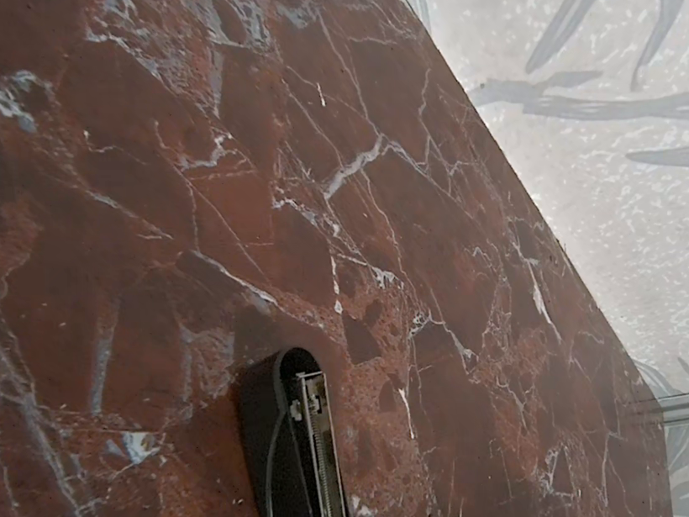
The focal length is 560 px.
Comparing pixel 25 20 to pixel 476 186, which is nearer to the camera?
pixel 25 20

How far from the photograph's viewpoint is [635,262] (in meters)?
0.641

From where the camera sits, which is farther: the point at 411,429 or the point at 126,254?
the point at 411,429

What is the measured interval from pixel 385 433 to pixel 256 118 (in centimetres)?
15.7

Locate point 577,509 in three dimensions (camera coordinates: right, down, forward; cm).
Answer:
(20.4, 20.5, 45.0)

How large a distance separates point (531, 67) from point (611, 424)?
0.353 metres

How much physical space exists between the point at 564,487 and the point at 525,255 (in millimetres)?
193

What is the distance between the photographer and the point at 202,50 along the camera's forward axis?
27.0cm

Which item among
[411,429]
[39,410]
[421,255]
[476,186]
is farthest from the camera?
[476,186]

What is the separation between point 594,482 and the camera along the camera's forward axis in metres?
0.491

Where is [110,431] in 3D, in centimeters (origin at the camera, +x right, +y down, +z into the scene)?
(-7.4, 5.3, 18.7)

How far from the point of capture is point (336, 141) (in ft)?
1.069

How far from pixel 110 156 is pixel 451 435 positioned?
228 mm

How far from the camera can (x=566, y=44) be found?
48.4 centimetres

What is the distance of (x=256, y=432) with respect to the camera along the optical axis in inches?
8.42

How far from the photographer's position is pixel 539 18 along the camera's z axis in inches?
18.70

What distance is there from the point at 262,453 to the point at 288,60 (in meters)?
0.193

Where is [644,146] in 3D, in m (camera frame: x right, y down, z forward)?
(0.293, -0.100, 0.534)

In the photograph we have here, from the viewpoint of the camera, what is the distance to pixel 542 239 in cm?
54.5

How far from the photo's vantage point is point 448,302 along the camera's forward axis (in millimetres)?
373

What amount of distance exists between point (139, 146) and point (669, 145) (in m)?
0.493

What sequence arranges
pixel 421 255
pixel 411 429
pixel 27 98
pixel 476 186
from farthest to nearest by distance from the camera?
pixel 476 186
pixel 421 255
pixel 411 429
pixel 27 98
